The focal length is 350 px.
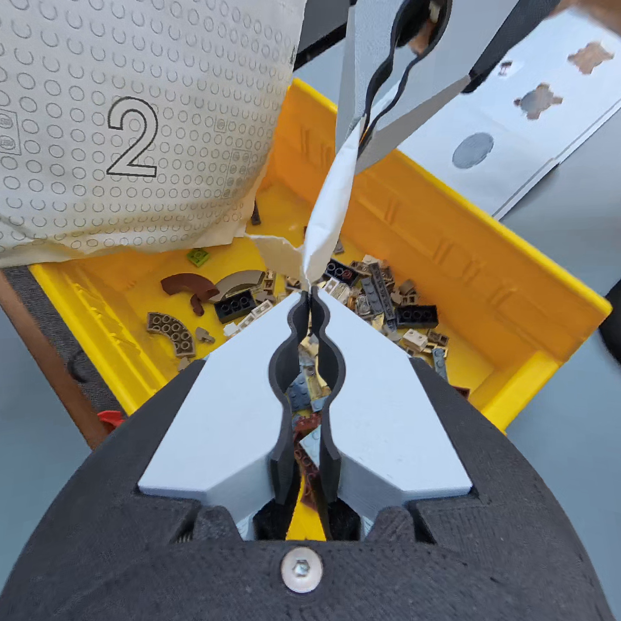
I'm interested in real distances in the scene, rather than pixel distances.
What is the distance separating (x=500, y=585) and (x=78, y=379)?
0.292m

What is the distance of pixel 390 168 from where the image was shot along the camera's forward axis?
0.234 metres

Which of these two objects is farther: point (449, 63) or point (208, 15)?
point (208, 15)

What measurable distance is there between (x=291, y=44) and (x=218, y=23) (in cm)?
6.1

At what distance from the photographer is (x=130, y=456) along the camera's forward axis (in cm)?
7.0

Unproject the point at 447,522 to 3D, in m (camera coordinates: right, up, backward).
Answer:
(0.023, -0.036, -0.058)

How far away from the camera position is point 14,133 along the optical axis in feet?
0.524

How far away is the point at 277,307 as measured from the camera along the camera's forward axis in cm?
11.9

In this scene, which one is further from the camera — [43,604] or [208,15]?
[208,15]

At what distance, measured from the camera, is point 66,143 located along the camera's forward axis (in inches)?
6.77

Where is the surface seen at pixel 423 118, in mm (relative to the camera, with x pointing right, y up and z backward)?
(52, 87, -165)

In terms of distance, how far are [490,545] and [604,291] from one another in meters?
0.324

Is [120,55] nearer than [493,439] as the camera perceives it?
No

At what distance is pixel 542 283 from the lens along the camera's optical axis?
0.198 meters

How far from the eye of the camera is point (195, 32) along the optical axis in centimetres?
18.6

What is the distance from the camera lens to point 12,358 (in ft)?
0.750

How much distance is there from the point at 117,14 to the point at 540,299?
0.835 ft

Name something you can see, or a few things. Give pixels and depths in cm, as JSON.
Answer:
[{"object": "yellow bin", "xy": [478, 232], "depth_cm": 21.1}, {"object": "open instruction booklet", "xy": [529, 110], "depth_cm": 37.1}]
